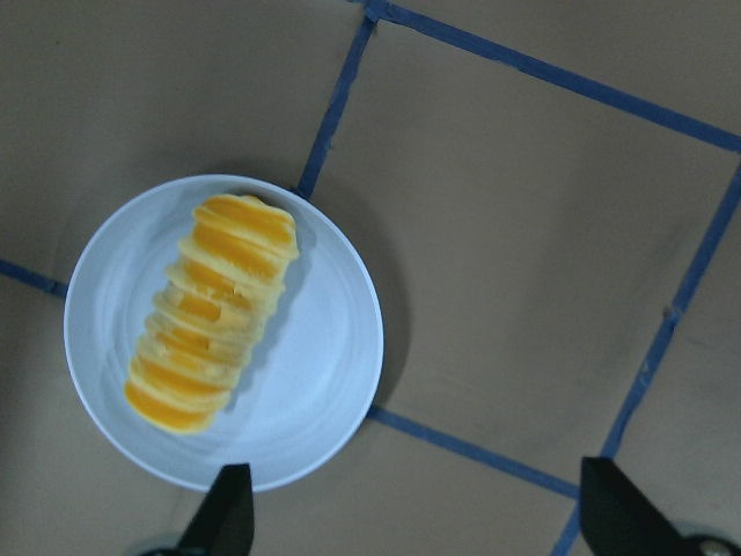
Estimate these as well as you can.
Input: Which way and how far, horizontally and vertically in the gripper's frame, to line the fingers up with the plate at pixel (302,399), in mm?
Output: Shift 58 mm to the left and 41 mm down.
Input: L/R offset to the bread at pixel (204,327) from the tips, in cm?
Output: From here, 10.7 cm to the left.
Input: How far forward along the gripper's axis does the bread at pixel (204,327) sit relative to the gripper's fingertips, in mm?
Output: That'd be 145 mm.
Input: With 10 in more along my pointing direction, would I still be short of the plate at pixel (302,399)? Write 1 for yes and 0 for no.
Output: 0
